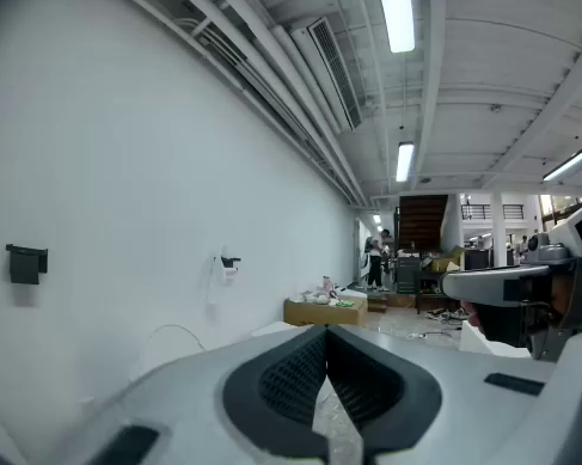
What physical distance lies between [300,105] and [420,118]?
1653 millimetres

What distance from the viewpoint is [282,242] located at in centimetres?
201.5

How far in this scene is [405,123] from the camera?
2.014 metres

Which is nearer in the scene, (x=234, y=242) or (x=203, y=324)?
(x=203, y=324)

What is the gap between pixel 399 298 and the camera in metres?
3.443

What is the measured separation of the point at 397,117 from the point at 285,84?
1.640 m

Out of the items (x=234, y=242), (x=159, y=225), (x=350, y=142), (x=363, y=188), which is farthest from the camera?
(x=363, y=188)

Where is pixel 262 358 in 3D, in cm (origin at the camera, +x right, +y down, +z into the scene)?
(-1.4, 5.3, 6.8)

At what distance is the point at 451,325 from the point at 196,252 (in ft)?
11.684

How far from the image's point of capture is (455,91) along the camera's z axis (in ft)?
3.989

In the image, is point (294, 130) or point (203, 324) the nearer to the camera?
point (203, 324)

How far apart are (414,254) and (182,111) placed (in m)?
5.013

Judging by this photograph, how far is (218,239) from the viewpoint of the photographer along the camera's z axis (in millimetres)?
1307

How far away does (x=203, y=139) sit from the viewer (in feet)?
3.909

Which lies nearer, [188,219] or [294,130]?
[188,219]

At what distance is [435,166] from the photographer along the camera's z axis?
2708mm

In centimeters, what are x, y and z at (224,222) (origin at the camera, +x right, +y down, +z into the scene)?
(-50.9, -7.2, 136.2)

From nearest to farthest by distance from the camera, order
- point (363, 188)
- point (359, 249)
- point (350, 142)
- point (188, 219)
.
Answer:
1. point (188, 219)
2. point (350, 142)
3. point (363, 188)
4. point (359, 249)

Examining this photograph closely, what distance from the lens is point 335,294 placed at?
2.112 meters

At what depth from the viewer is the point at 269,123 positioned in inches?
73.20

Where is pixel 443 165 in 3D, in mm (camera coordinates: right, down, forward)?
(2892, -1339, 2591)

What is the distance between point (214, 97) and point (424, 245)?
18.096 feet

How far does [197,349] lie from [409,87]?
295.8 cm
